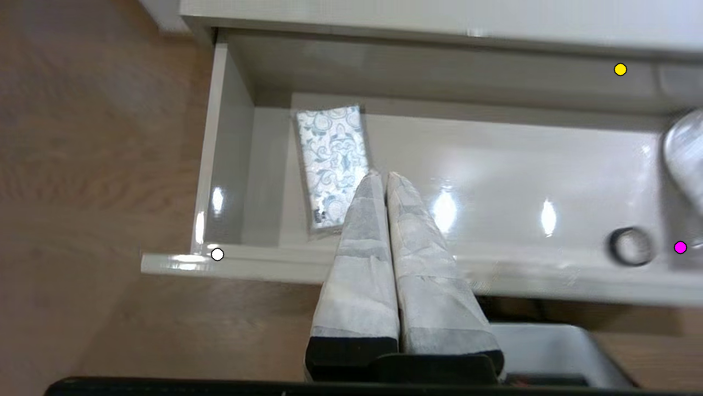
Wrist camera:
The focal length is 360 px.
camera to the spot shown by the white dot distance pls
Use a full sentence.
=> The spot shown by the white dot sits 437 mm from the camera.
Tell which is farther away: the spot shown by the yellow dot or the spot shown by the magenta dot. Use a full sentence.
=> Between the spot shown by the yellow dot and the spot shown by the magenta dot, the more distant from the lens is the spot shown by the magenta dot.
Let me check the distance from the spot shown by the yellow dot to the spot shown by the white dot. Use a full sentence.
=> The vector from the spot shown by the yellow dot to the spot shown by the white dot has a length of 589 mm.
